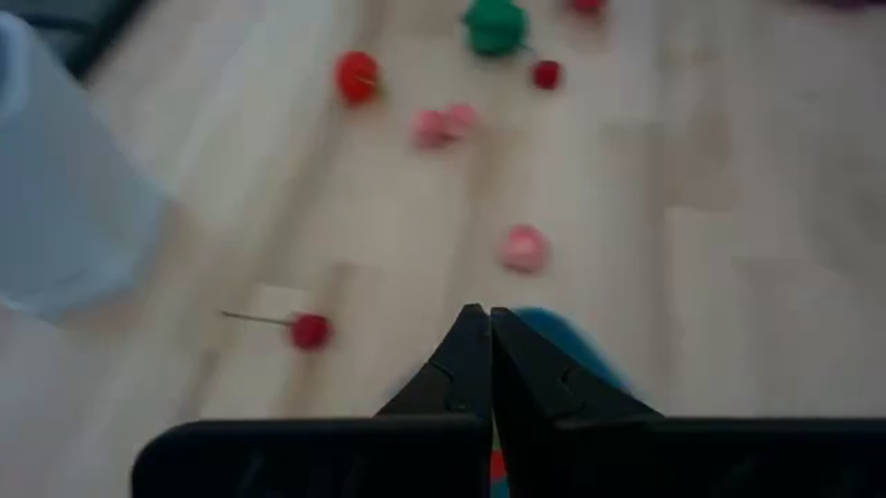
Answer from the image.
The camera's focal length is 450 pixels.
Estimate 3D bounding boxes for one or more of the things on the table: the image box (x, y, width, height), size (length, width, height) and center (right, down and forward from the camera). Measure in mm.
1. pink ball: [500, 224, 48, 49], [29, 27, 17], [53, 0, 296] mm
2. pink ball: [411, 109, 35, 39], [24, 15, 24], [-10, -91, 348] mm
3. pink ball: [444, 102, 34, 36], [24, 21, 20], [14, -97, 351] mm

